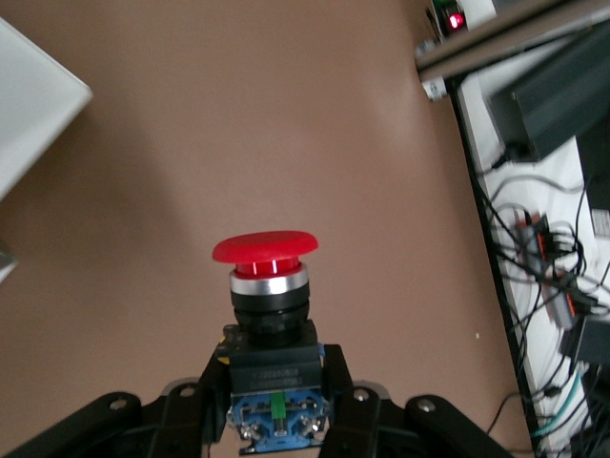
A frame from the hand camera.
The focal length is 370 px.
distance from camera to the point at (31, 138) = 28.6 centimetres
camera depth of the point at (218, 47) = 44.7 centimetres
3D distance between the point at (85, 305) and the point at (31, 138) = 23.2 centimetres
